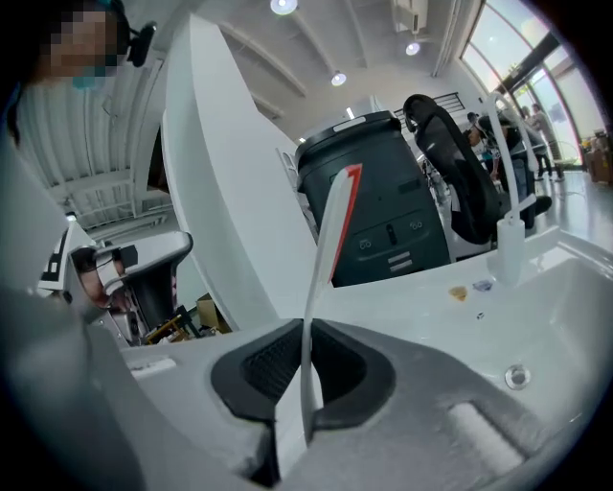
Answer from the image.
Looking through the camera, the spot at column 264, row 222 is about 285 mm away.
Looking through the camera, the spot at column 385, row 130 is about 460 mm away.
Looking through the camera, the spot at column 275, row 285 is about 263 mm away.
